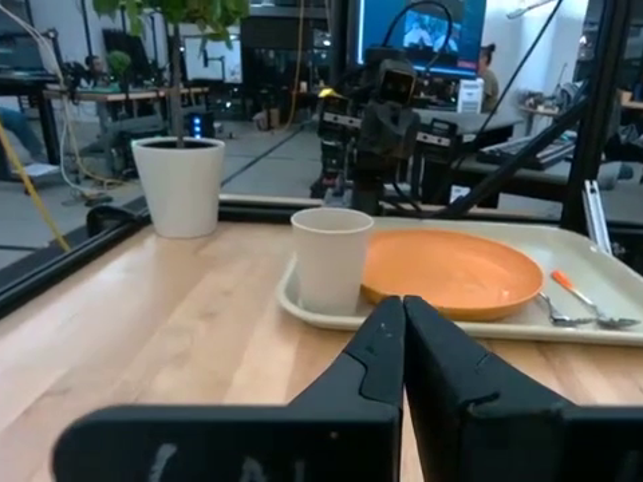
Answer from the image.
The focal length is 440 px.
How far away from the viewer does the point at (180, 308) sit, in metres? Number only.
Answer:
0.482
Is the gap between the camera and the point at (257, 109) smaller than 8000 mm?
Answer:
Yep
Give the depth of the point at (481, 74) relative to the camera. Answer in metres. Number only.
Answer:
1.591
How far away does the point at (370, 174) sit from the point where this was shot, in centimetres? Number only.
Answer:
74.3
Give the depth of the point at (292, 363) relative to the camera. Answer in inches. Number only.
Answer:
15.4
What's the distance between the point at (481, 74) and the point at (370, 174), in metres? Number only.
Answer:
1.122
